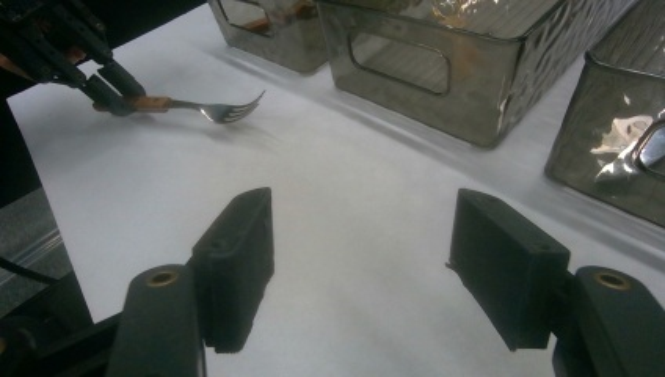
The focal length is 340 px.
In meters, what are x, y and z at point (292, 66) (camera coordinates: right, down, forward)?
(-0.038, -0.118, 0.330)

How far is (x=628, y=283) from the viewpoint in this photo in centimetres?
6.3

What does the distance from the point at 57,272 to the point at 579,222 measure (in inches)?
52.73

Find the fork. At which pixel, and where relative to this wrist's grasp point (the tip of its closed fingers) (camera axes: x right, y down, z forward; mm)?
[215,109], offset (-108, -74, 176)

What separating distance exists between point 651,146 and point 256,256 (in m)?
0.177

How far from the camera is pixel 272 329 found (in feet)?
0.578

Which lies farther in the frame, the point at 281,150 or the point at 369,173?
the point at 281,150

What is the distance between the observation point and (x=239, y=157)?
26.7 centimetres

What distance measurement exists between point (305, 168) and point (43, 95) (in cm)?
37.0

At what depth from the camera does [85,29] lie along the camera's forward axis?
0.944ft

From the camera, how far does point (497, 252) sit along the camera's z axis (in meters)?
0.079

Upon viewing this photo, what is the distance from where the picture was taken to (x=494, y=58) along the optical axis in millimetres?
176

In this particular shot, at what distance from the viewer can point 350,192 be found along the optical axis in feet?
0.737

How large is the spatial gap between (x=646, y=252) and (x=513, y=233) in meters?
0.147

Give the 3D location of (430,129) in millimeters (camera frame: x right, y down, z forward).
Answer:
(71, -43, 247)

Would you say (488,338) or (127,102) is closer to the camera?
(488,338)

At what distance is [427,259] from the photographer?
0.185m

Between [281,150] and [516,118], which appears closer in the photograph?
[516,118]
